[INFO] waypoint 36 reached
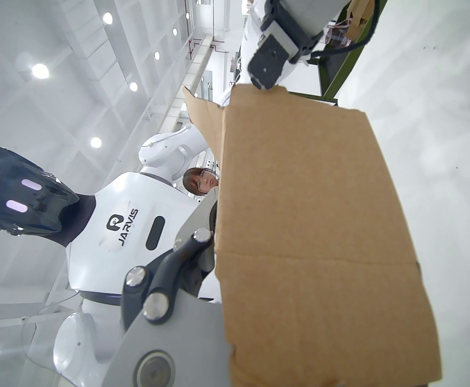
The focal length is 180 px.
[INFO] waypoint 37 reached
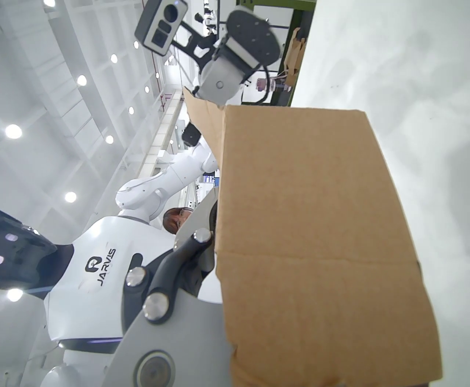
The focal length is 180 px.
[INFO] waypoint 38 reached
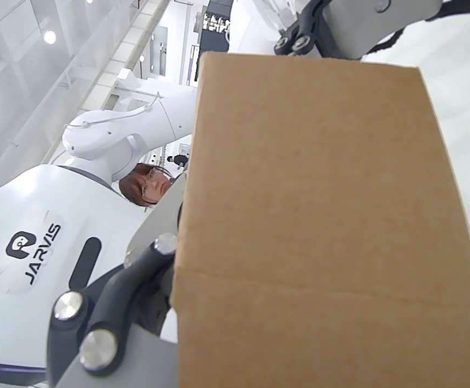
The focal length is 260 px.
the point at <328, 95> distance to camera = 8 cm
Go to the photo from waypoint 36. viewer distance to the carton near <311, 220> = 6 cm
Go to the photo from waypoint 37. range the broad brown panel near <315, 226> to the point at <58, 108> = 536 cm
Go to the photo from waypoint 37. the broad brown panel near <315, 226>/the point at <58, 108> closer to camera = The broad brown panel near <315, 226>
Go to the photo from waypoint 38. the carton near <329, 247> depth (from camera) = 6 cm
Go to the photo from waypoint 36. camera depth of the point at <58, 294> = 381 cm
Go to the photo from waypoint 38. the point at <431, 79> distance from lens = 38 cm
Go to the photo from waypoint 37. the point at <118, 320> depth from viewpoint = 31 cm
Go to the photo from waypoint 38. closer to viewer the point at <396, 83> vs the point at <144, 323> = The point at <144, 323>
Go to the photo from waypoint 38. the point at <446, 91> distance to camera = 35 cm
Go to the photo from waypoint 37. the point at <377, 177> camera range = 7 cm
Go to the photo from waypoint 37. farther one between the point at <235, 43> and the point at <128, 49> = The point at <128, 49>
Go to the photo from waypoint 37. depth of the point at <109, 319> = 31 cm
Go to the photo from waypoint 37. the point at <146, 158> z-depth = 618 cm
